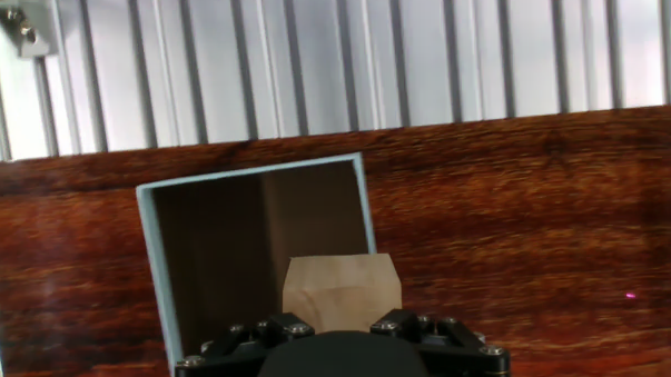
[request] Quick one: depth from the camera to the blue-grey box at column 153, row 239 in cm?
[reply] 34.1 cm
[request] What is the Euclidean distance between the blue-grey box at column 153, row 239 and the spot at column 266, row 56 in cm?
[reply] 16.2 cm
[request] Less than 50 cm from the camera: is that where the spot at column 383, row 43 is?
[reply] yep
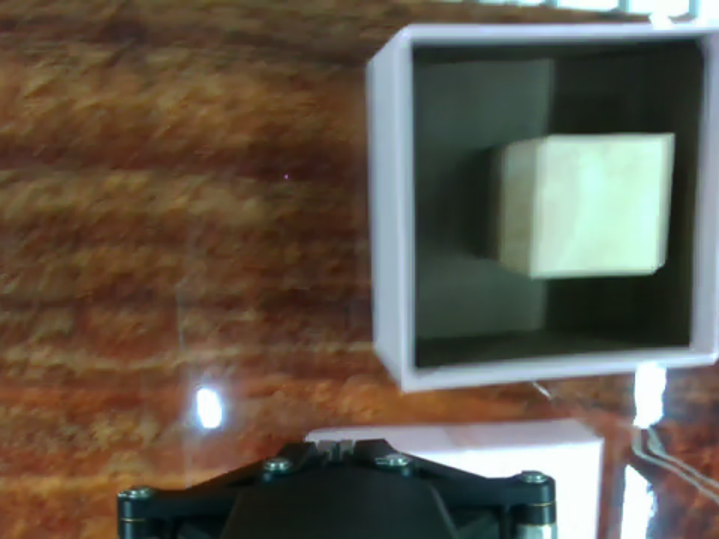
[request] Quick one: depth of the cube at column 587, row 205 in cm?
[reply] 30.2 cm
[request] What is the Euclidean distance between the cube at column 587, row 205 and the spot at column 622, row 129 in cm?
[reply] 8.6 cm
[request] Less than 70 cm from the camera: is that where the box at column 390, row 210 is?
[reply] yep
